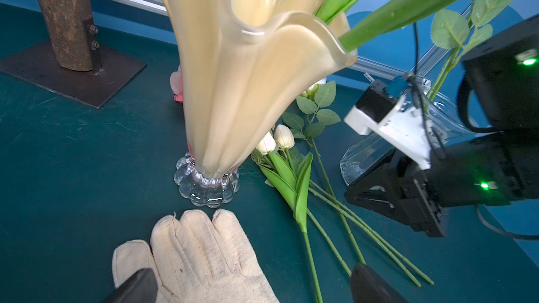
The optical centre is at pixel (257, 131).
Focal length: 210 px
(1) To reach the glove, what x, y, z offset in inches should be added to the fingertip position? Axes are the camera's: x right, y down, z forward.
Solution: -1.7, 3.2, 4.6
